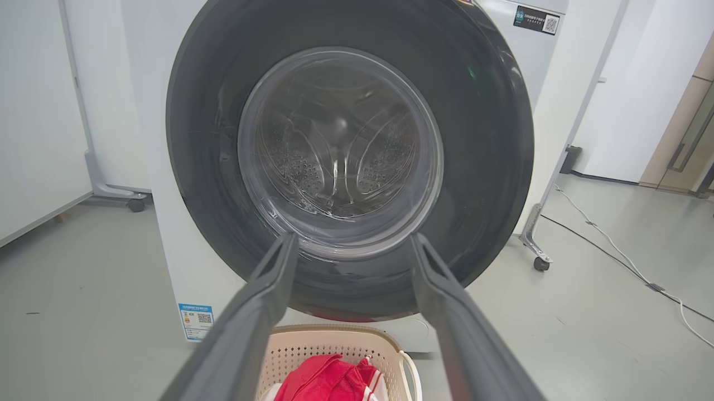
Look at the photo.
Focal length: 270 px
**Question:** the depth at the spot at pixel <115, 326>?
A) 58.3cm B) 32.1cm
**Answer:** A

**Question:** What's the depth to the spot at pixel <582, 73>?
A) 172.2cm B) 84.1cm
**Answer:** B

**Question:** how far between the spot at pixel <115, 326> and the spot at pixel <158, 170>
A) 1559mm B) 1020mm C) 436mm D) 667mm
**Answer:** C

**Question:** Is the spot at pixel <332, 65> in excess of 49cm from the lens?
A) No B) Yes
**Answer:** A

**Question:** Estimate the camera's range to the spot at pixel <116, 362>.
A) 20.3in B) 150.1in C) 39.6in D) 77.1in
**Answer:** A

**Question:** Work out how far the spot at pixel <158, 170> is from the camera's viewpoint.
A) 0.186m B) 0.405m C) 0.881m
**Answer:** B

